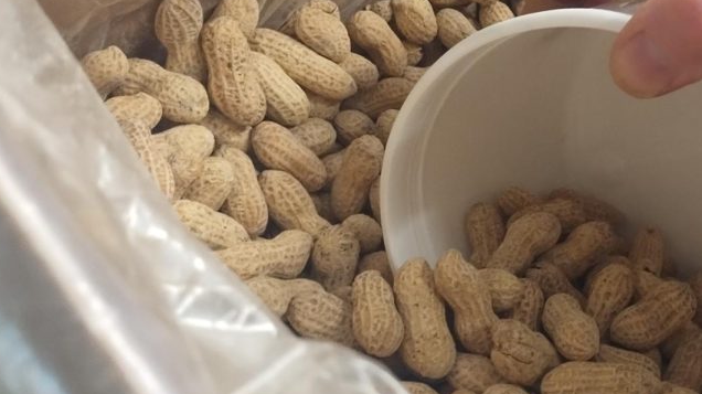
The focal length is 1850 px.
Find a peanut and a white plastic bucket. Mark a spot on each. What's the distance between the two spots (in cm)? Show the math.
Peanut: pixel (423, 321), depth ≈ 58.9 cm
White plastic bucket: pixel (673, 174), depth ≈ 62.2 cm
Gap across the image ≈ 9.4 cm
Depth gap = 62.2 - 58.9 = 3.3 cm
Distance = √(gap across the image² + depth gap²) = √(9.4² + 3.3²) = 10.0 cm
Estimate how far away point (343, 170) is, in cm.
64.0
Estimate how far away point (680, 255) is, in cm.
63.9
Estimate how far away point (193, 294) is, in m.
0.416
